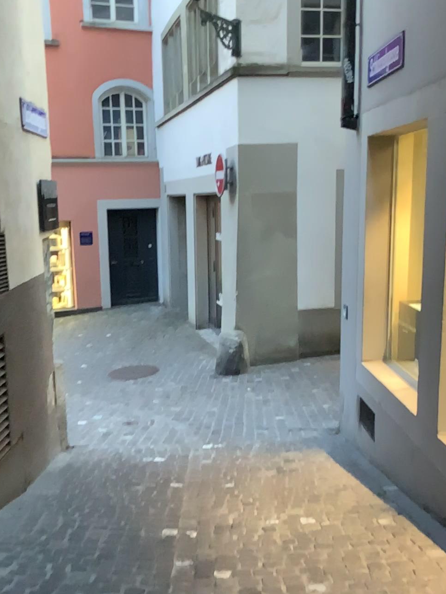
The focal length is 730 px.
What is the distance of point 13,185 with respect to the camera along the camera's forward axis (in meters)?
4.68

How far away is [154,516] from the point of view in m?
4.21

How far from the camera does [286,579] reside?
128 inches

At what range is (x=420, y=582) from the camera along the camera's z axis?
3169 millimetres

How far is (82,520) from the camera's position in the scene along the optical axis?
13.4 ft

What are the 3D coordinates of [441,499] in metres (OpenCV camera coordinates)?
(1.19, 1.11, 4.00)

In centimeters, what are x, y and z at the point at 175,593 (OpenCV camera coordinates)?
(-21, 128, 312)

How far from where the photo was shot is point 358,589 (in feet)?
10.2

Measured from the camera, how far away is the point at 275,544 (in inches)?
147

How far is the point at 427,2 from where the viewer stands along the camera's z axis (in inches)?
163

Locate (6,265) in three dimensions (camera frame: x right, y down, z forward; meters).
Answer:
(-1.35, -0.20, 4.55)

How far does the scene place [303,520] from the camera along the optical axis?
13.4 feet
